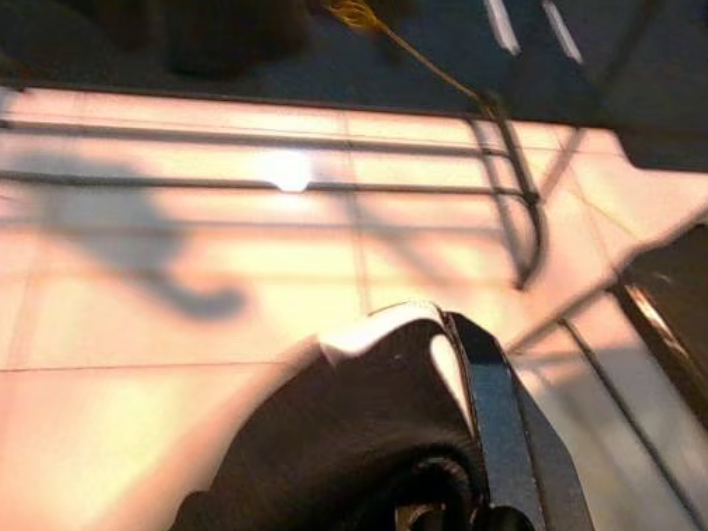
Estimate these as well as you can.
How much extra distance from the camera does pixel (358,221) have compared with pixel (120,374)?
20.5 centimeters

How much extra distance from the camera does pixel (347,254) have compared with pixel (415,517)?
93.6 centimeters

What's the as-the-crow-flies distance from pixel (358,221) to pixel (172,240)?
32.9 centimeters

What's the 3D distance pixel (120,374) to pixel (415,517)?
86.3 centimeters

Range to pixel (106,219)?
99.2 centimeters

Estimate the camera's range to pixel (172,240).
98.0 centimeters

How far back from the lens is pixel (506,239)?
108.3 centimeters

